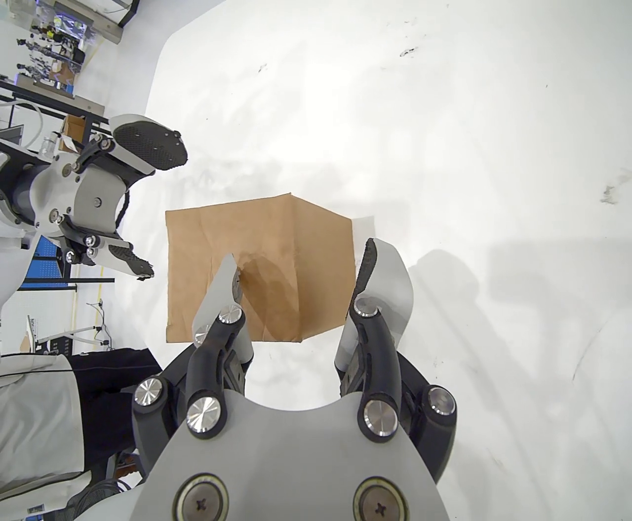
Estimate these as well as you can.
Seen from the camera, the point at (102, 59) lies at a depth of 302.2 cm.
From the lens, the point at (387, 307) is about 8.2 cm away.
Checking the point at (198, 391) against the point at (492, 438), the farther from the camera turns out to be the point at (492, 438).
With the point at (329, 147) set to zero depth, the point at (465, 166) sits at -6.7 cm.
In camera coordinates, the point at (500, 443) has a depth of 12.7 cm.
